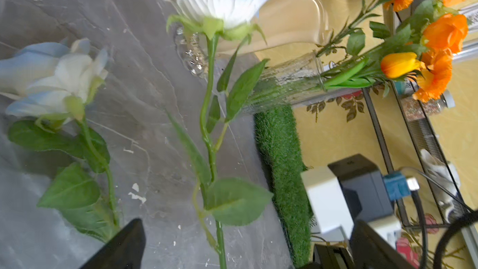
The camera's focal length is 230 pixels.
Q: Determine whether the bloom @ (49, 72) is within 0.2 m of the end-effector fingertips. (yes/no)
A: Yes.
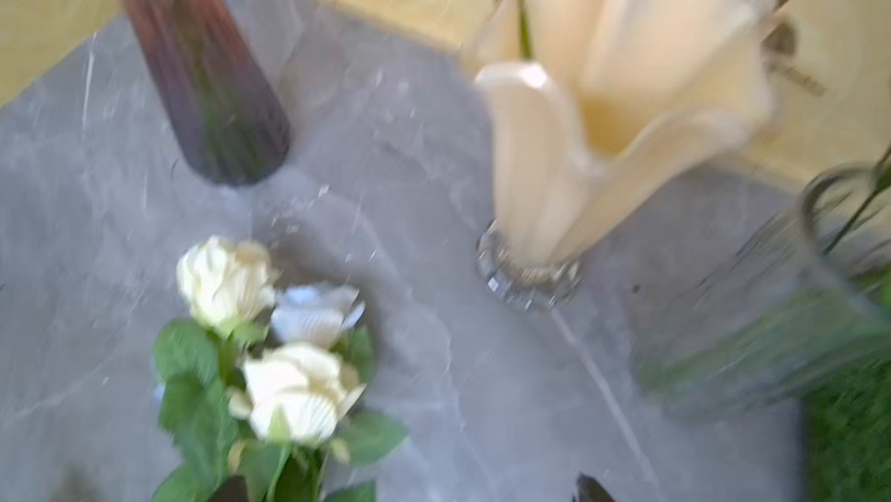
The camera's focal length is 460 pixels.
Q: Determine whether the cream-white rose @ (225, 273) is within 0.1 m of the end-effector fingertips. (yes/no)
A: No.
